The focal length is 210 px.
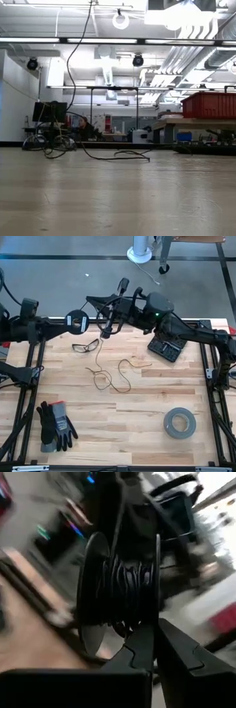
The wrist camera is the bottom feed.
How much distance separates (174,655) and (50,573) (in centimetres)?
253.8

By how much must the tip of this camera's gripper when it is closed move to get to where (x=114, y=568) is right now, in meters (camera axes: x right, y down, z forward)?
(-0.019, -0.032, 0.010)

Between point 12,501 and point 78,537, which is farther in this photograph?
point 78,537

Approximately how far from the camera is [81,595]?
11.1 cm

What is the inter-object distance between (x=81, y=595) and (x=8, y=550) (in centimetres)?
90.8

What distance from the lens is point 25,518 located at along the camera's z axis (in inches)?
112.88

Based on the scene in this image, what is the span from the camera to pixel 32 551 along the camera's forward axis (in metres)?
2.500

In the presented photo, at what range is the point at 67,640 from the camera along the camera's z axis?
2.760 feet

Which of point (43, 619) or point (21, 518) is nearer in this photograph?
point (43, 619)

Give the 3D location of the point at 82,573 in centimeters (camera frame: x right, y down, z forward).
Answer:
(-1.8, -0.8, 11.3)

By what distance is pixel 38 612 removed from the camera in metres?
0.826

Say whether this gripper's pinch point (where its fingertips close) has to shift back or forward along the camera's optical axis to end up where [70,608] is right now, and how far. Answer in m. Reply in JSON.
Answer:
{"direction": "forward", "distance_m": 0.853}

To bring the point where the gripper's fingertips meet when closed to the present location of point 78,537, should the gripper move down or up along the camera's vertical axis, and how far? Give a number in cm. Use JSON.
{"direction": "up", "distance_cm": 61.1}

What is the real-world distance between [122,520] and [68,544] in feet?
7.838

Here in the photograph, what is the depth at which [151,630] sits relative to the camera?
0.284 ft

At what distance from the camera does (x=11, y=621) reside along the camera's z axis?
2.333ft

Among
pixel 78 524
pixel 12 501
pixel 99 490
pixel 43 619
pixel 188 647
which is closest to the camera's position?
pixel 188 647

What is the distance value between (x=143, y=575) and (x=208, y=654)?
58 mm

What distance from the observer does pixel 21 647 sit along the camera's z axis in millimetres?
676

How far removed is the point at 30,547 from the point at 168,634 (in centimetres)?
268.2

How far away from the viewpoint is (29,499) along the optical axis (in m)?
3.272

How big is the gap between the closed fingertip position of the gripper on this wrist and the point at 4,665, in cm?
62.3

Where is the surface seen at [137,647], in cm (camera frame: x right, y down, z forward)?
(0.7, 2.0, 7.2)

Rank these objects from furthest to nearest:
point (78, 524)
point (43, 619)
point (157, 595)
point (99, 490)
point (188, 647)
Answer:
point (78, 524) → point (43, 619) → point (99, 490) → point (157, 595) → point (188, 647)

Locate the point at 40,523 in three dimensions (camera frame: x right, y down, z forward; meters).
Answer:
(-1.091, -0.939, 3.080)

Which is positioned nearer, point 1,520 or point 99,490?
point 99,490

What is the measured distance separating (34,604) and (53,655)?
0.210 metres
